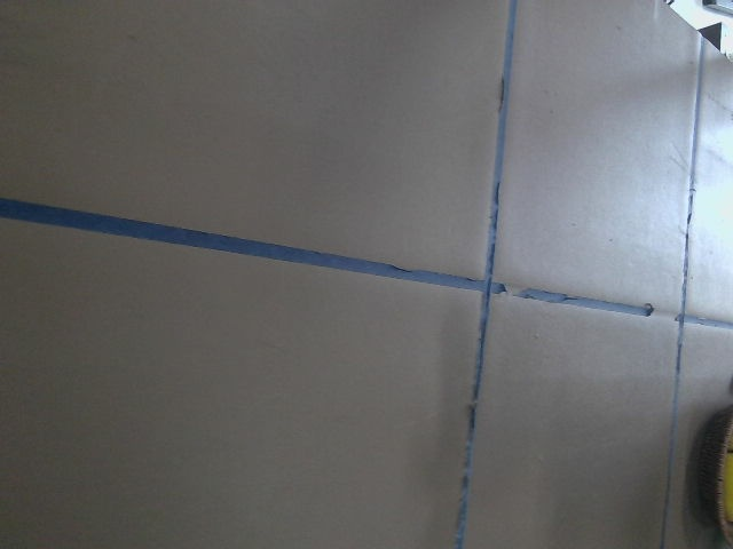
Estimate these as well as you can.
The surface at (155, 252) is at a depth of 12.3 inches.
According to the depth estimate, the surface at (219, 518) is 13.3 inches from the camera.
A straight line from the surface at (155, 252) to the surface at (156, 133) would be 2.8 inches long.
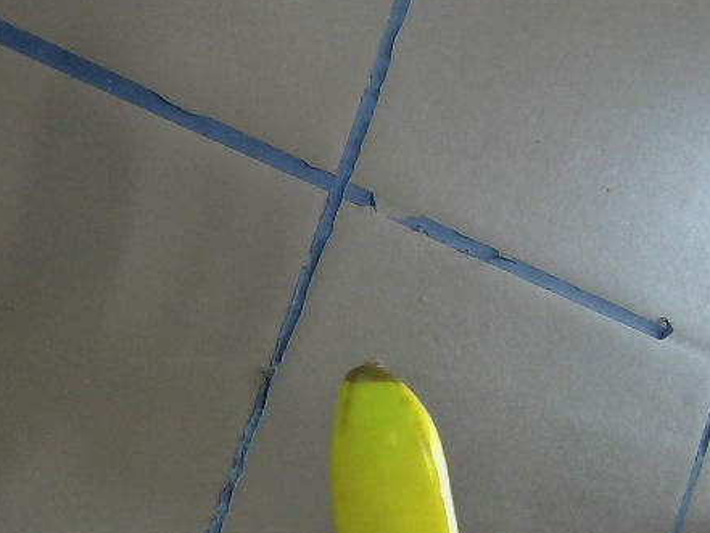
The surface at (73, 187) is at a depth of 13.3 inches.
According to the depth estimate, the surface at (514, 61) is 18.5 inches from the camera.
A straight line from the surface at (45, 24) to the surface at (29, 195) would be 3.0 inches long.
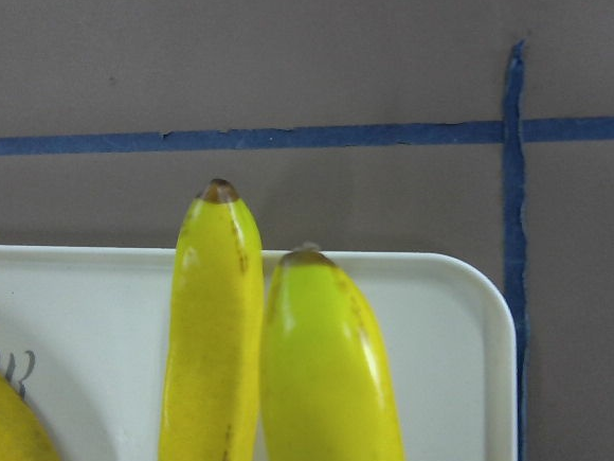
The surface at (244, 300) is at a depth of 7.8 inches.
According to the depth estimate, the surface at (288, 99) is 9.3 inches from the camera.
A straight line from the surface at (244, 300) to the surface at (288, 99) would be 4.0 inches long.
